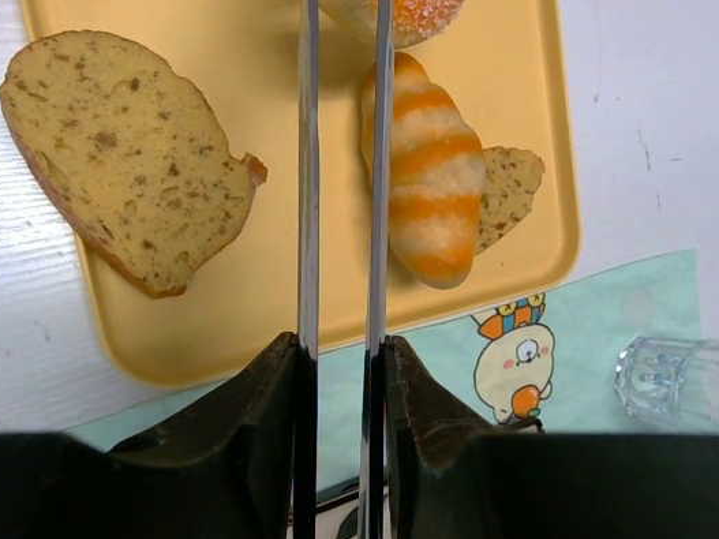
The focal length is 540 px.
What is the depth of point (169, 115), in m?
0.24
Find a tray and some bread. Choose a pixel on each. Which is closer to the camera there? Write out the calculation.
Tray: at (218, 15), depth ~ 27.2 cm
Bread: at (119, 138), depth ~ 22.9 cm
Comparison: 22.9 < 27.2
Closer to the camera: bread
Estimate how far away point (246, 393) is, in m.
0.10
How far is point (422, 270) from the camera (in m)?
0.28
